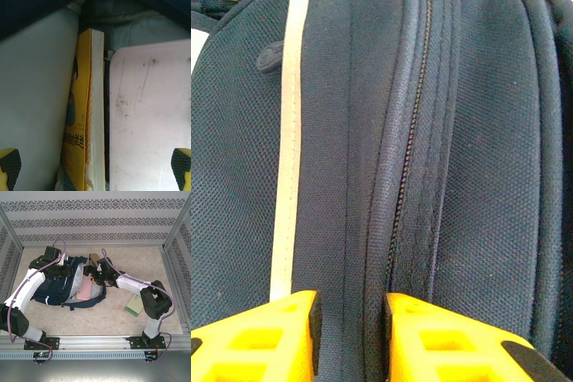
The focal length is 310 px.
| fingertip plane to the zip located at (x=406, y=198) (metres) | 0.01 |
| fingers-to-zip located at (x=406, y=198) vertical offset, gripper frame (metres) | up: 0.03 |
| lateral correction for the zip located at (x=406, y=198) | right |
